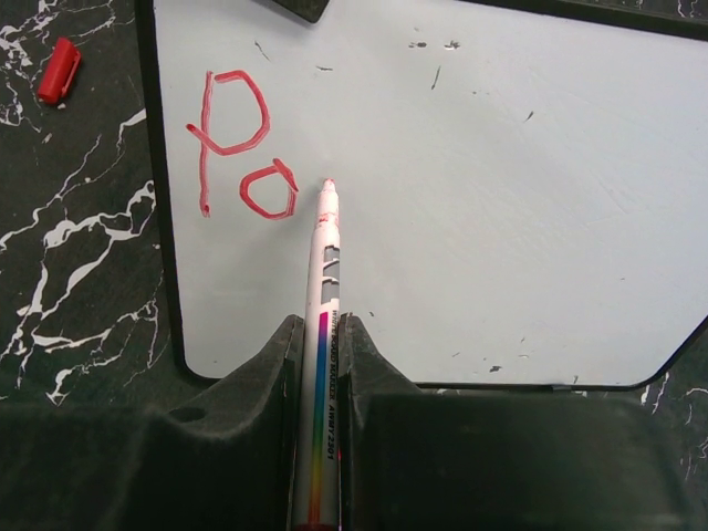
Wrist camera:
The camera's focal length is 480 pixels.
straight-line distance the spot at pixel (147, 187) to the white marker at (323, 278): 21 cm
shallower of the spot at pixel (72, 370) and the spot at pixel (298, 294): the spot at pixel (298, 294)
the white marker at (323, 278)/the spot at pixel (605, 180) farther from lens: the spot at pixel (605, 180)
closer: the spot at pixel (147, 187) or the spot at pixel (350, 354): the spot at pixel (350, 354)
Euclidean distance the spot at pixel (350, 354) to the spot at pixel (605, 180): 16 cm
